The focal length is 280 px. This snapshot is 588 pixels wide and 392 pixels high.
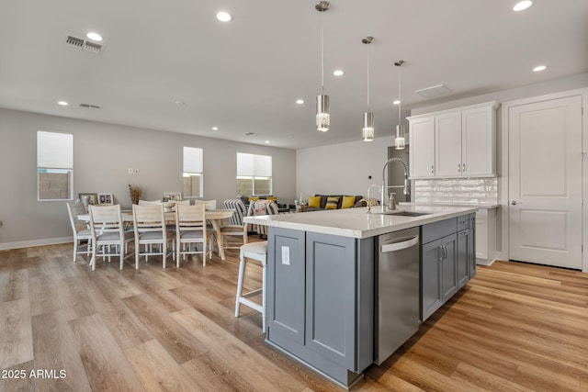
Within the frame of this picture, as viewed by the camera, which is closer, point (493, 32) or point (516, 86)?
point (493, 32)

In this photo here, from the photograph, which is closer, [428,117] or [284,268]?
[284,268]

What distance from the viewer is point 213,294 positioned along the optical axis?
298cm

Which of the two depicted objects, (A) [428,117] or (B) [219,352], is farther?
(A) [428,117]

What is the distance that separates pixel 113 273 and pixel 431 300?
12.5 ft

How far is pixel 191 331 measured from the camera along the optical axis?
2174mm

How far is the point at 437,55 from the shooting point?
313 centimetres

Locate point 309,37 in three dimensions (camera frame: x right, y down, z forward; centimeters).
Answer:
(15, -156, 274)

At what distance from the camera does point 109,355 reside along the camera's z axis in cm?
186

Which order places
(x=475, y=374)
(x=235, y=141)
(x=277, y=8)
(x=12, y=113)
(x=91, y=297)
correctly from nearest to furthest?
(x=475, y=374) < (x=277, y=8) < (x=91, y=297) < (x=12, y=113) < (x=235, y=141)

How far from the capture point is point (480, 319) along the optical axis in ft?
7.88

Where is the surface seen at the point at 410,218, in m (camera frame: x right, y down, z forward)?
(0.86, 0.17, 2.08)

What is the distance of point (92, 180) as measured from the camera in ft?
20.1

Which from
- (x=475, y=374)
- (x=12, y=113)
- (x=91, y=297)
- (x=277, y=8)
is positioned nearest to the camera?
(x=475, y=374)

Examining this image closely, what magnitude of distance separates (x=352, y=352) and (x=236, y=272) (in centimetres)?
251

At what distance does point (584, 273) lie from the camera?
3666mm

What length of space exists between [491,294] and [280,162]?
7888mm

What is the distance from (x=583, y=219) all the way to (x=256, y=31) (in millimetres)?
4673

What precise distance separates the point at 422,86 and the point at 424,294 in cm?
318

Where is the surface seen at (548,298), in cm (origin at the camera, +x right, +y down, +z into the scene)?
(258, 104, 283)

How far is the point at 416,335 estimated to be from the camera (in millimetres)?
2129

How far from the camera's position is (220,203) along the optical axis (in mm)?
8312

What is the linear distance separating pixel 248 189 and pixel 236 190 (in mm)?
516
